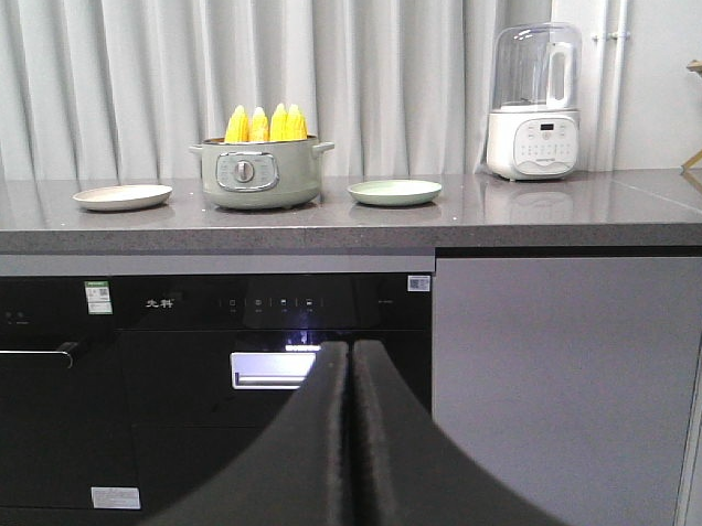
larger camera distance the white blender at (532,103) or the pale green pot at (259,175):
The white blender.
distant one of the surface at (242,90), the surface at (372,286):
The surface at (242,90).
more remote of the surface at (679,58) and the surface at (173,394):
The surface at (679,58).
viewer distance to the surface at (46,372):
1065 millimeters.
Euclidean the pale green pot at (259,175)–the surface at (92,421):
585 millimeters.
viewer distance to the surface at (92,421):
1094 millimeters.
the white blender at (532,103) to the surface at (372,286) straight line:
694 millimeters.
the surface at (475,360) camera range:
996 millimeters.
